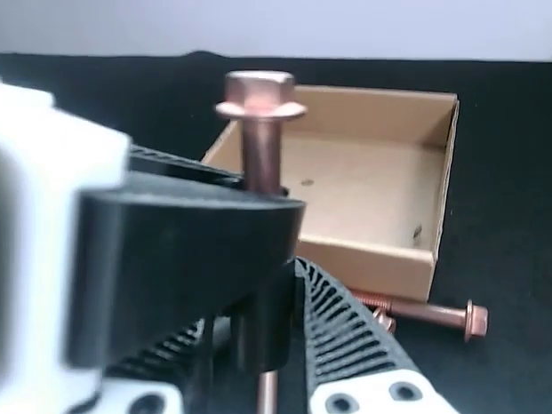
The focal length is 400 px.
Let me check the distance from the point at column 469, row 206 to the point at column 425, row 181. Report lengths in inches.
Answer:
1.4 in
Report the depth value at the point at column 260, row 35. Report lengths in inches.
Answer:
18.0 in
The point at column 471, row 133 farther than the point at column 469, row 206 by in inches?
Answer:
2.2 in
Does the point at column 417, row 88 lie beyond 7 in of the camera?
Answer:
yes
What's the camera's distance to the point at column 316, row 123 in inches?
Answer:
13.7 in
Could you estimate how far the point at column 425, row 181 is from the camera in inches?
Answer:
11.8 in
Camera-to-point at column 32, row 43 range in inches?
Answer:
22.4 in
